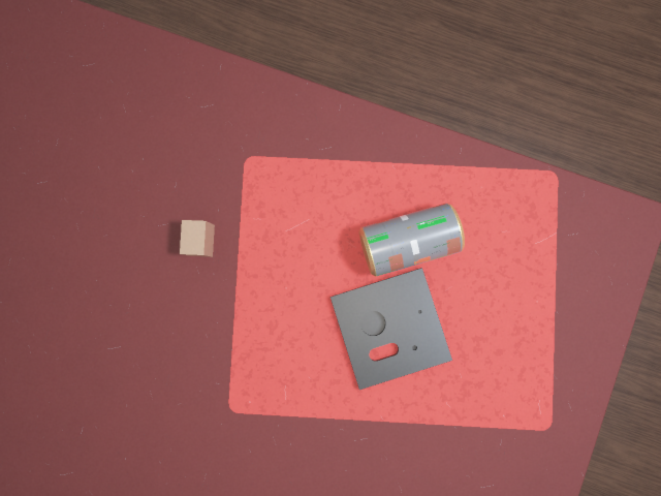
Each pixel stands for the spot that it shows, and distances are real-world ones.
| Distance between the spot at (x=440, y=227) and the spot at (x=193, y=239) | 0.31 m |
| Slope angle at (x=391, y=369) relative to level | 0° |
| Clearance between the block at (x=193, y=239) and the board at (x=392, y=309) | 0.17 m |
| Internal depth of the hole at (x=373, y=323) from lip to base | 0.01 m |
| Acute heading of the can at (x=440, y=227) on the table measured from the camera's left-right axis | 16° |
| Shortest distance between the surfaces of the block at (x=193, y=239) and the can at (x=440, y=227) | 0.20 m |
